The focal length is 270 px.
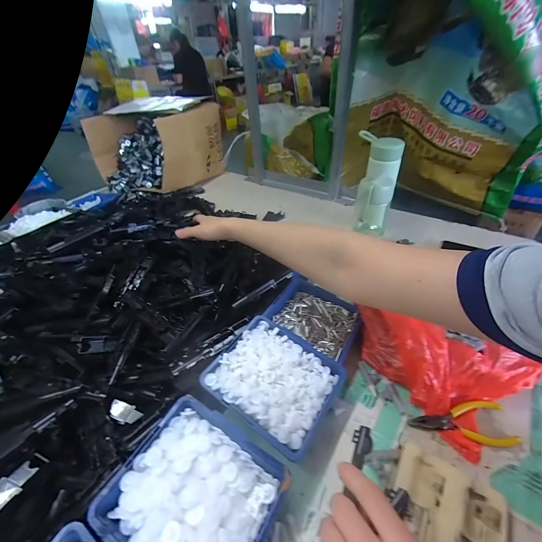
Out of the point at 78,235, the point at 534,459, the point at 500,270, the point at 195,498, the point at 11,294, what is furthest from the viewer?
the point at 78,235

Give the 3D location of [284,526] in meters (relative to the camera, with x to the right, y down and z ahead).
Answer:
(0.013, 0.244, 0.258)

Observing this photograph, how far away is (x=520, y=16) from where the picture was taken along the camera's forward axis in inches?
15.18

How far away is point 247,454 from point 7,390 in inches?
11.40

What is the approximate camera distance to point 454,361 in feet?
1.101

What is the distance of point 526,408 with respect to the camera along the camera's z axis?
33.5 centimetres

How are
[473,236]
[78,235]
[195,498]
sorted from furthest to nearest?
1. [473,236]
2. [78,235]
3. [195,498]

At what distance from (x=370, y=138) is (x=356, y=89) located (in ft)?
0.512

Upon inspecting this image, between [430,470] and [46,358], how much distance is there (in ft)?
1.552

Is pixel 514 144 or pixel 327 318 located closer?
pixel 327 318

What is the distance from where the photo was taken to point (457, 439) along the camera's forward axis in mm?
305

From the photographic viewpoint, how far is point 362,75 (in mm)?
611

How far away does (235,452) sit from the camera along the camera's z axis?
0.903ft

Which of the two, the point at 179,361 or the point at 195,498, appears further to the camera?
the point at 179,361

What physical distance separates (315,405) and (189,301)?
0.248 m

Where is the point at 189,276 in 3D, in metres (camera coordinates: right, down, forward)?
(-0.148, 0.010, 0.493)

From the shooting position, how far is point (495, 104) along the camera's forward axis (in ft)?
1.773

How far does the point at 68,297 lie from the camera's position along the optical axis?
436 millimetres

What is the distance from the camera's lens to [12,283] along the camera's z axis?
45.0 centimetres

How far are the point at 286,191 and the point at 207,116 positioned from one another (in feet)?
1.072

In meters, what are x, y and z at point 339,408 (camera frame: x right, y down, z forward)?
(0.086, 0.171, 0.337)

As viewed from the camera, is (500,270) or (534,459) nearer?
(500,270)

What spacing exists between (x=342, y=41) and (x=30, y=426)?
0.797 meters
